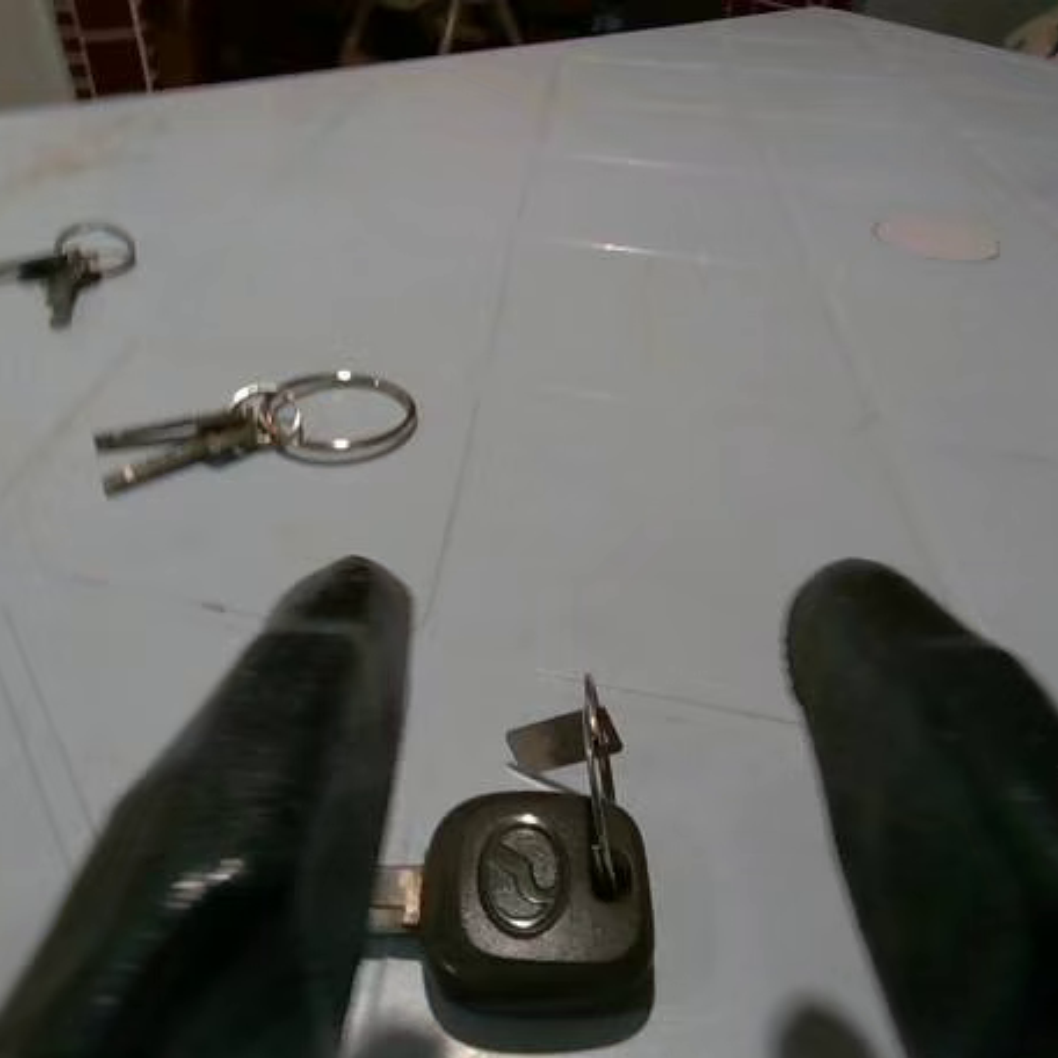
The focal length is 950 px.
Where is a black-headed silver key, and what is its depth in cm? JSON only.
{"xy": [525, 906], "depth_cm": 13.8}
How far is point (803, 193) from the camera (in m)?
0.42
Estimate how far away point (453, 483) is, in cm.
23.7
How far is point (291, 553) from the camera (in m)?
0.21
